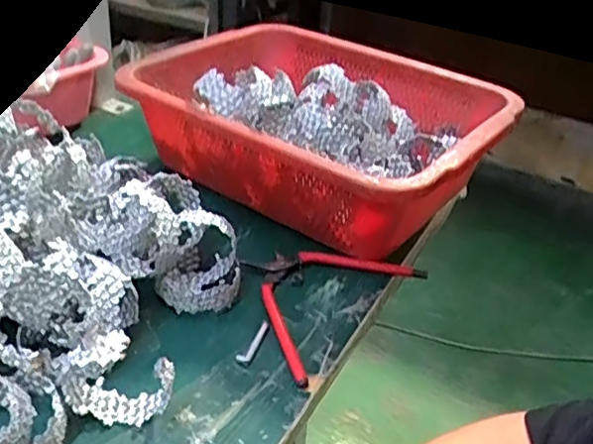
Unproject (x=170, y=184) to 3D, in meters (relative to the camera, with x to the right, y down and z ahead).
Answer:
(-0.101, -0.030, 0.485)

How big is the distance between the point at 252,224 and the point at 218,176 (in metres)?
0.056

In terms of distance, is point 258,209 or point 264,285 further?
point 258,209

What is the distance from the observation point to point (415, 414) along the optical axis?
1.255 m

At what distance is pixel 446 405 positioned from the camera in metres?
1.300

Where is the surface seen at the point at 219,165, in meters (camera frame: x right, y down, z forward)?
(-0.068, -0.051, 0.542)

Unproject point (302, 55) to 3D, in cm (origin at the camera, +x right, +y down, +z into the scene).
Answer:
(0.7, -18.7, 68.0)

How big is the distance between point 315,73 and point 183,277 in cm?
23.4

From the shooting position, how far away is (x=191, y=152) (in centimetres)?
55.9

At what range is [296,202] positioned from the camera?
1.674ft

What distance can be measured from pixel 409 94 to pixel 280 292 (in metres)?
0.270

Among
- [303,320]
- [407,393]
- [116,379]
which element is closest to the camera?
[116,379]

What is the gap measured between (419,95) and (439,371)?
853mm

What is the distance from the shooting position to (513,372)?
4.230 feet

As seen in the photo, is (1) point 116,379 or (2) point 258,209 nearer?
(1) point 116,379

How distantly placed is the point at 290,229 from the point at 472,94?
0.679ft

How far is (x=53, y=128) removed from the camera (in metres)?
0.454

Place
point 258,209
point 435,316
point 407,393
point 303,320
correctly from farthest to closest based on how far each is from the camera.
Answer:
point 435,316 > point 407,393 > point 258,209 > point 303,320

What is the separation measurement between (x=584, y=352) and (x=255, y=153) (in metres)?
1.335

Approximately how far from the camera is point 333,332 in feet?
1.456

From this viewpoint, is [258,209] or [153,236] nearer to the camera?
[153,236]

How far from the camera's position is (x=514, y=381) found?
51.30 inches

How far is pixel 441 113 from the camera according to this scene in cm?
60.8
